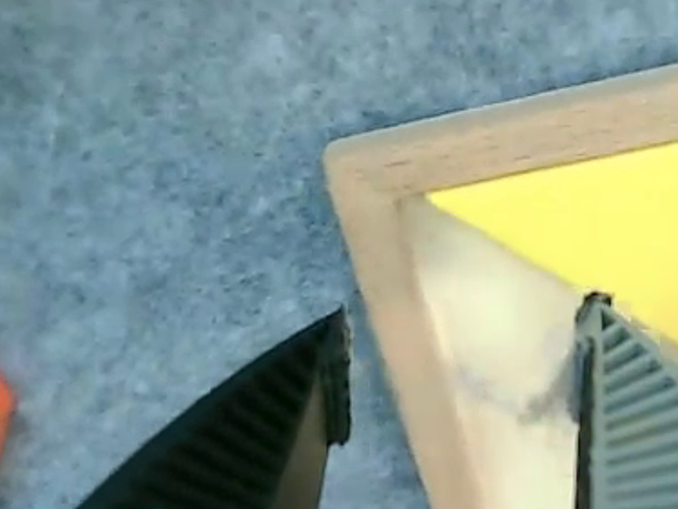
[request] Which would the camera see as farther away: the surface at (203, 285) or the surface at (287, 44)?
[reply] the surface at (203, 285)
[request] Which would the camera see as farther away: the surface at (290, 316) or the surface at (198, 82)?
[reply] the surface at (290, 316)
[request] What's the camera's distance to the surface at (274, 196)?
[reply] around 5.8 inches
